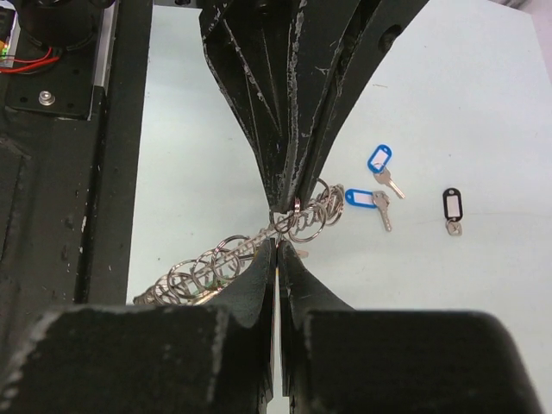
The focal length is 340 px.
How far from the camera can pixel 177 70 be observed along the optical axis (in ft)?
1.296

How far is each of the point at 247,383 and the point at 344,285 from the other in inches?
13.36

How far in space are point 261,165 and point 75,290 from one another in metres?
0.252

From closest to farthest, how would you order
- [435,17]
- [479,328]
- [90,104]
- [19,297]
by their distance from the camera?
[479,328] < [19,297] < [90,104] < [435,17]

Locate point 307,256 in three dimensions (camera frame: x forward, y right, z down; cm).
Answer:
(37.8, 3.1, 5.3)

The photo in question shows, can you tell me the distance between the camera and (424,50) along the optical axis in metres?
0.538

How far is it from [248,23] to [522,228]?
1.758 ft

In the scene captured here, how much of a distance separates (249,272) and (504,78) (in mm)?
671

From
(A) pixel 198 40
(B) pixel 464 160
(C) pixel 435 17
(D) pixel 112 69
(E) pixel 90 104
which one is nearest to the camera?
(E) pixel 90 104

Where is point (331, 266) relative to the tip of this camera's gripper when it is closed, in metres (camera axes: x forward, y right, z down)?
(0.235, 0.060, 0.048)

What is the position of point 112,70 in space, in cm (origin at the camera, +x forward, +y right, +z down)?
(37.5, -18.8, -15.6)

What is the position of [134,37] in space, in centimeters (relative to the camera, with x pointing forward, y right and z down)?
(39.3, -17.1, -20.2)

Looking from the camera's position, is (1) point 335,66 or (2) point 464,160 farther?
(2) point 464,160

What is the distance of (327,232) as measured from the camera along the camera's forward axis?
0.393m

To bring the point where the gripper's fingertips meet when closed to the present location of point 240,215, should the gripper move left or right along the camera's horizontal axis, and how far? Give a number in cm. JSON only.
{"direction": "left", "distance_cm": 4.2}

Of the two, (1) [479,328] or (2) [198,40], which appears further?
(2) [198,40]

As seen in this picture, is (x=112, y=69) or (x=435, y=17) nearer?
(x=112, y=69)

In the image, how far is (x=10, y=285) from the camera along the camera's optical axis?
28.6cm

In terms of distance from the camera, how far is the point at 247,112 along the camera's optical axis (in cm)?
14.4

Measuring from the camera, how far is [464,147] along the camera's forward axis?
50.6cm

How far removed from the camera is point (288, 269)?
0.106m

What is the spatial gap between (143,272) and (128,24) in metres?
0.293

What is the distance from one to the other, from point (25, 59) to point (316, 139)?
362 millimetres

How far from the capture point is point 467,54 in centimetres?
57.0

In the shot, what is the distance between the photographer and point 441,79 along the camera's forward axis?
0.531 m

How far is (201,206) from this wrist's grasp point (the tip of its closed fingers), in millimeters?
225

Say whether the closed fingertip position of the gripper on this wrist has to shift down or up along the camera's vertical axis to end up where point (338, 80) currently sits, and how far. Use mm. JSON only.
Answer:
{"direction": "up", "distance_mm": 61}
